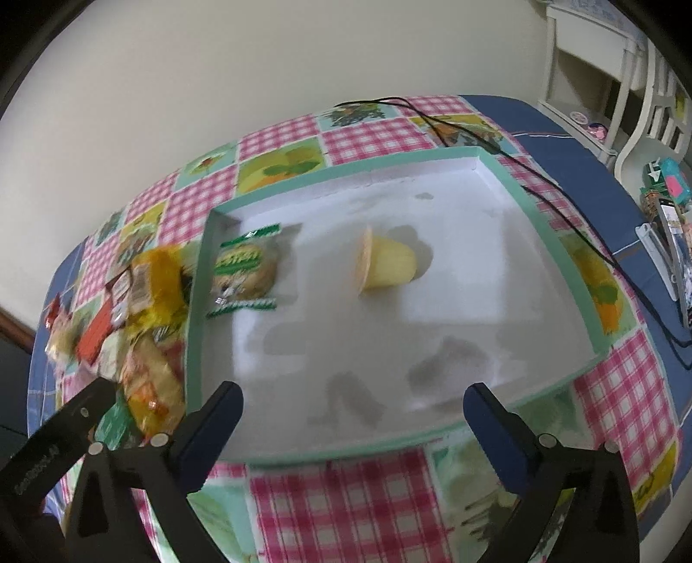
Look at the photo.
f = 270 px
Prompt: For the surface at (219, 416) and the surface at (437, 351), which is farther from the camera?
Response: surface at (437, 351)

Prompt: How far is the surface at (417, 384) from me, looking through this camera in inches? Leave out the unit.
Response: 6

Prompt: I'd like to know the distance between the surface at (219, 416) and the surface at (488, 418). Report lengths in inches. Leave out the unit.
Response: 4

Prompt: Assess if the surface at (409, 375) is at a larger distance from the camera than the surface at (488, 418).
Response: yep

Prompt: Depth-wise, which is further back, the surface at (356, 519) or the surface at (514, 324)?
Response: surface at (514, 324)

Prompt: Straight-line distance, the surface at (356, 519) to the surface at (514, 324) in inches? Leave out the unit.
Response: 7

